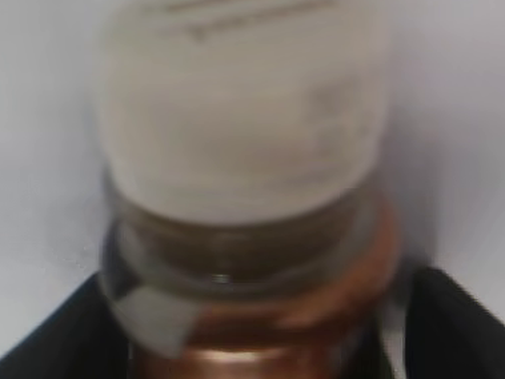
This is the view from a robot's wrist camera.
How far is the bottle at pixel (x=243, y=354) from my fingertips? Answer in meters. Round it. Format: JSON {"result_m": 0.04}
